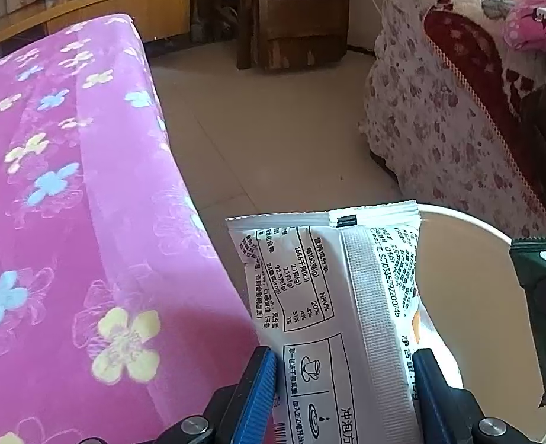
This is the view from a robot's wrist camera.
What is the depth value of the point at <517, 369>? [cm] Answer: 29 cm
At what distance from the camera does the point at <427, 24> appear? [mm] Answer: 515 mm
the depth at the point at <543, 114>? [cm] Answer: 36 cm
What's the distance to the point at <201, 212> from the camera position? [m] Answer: 0.82 m
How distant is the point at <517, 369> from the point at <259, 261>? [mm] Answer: 325 mm
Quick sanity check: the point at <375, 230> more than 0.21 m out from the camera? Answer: no
